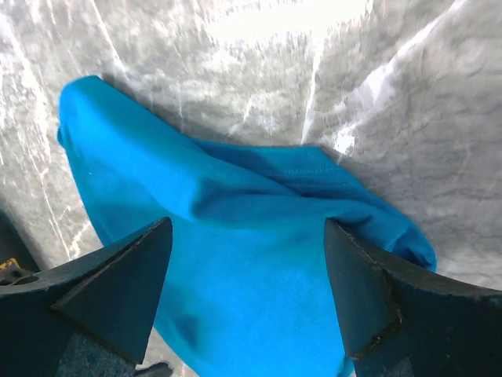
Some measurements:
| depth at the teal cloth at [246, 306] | 0.20 m |
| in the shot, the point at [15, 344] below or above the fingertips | below |
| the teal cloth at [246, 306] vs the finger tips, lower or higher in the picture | lower |
